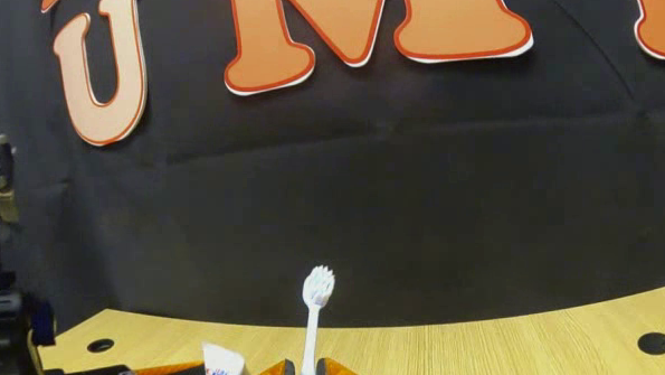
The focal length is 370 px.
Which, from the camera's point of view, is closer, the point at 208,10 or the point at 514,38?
the point at 514,38

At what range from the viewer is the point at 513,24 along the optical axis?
31.4cm

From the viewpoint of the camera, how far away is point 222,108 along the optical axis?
0.426 m

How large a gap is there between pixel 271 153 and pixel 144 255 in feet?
0.954

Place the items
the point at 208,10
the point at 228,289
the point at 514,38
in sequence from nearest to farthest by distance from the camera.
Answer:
the point at 514,38, the point at 208,10, the point at 228,289

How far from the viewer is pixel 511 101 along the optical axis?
0.342 meters

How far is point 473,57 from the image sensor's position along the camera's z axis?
0.338 m

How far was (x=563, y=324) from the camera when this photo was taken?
36.7 cm

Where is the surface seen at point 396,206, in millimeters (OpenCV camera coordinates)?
(74, 24, 409)

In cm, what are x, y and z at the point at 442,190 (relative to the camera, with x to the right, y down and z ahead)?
(12.4, 0.3, 39.0)

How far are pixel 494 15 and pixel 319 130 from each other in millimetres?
252

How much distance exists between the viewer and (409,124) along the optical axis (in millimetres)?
378

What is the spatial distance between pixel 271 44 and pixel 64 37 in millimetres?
436

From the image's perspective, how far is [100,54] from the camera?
1.485ft

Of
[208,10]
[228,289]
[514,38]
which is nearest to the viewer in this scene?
[514,38]

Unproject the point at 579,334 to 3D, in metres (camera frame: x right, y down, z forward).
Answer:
(0.318, 0.199, 0.336)

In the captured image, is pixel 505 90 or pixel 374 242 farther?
pixel 374 242

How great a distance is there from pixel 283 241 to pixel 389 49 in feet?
0.969

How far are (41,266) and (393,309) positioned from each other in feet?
2.216

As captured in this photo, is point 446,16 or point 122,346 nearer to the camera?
point 446,16

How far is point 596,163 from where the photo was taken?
334 mm

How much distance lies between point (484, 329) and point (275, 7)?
0.519m

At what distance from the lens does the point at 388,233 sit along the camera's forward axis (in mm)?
420
